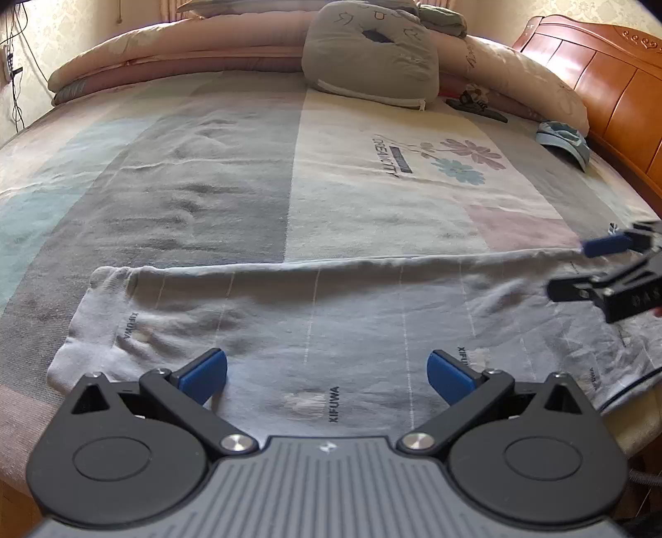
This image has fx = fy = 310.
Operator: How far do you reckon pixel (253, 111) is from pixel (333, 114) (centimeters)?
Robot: 12.6
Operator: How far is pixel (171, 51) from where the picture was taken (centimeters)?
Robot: 60.9
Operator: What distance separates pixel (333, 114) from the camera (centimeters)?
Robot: 43.8
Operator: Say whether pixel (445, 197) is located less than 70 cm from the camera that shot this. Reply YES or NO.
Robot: YES
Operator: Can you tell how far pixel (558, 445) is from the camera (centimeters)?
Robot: 4.7
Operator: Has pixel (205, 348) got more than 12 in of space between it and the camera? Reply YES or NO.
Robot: NO
